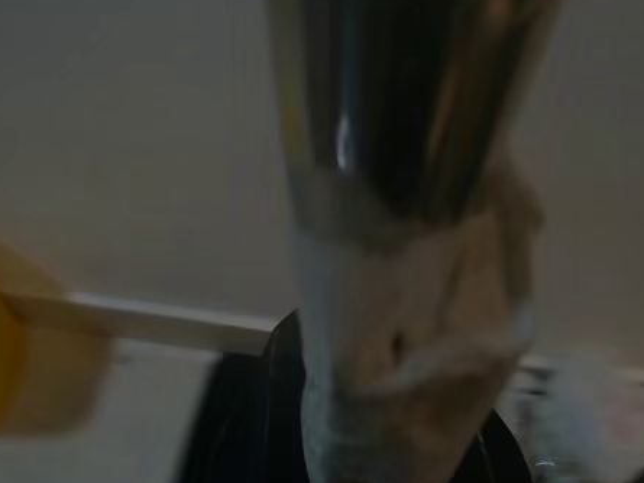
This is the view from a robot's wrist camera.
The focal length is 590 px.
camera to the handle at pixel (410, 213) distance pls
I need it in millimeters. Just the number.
74
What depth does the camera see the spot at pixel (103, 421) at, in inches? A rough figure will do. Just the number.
34
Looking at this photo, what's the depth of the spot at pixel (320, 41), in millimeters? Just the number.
74
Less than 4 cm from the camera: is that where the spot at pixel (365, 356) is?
no
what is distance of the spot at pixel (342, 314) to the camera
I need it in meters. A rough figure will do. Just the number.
0.07
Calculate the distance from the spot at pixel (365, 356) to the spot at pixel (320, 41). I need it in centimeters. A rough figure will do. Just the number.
4
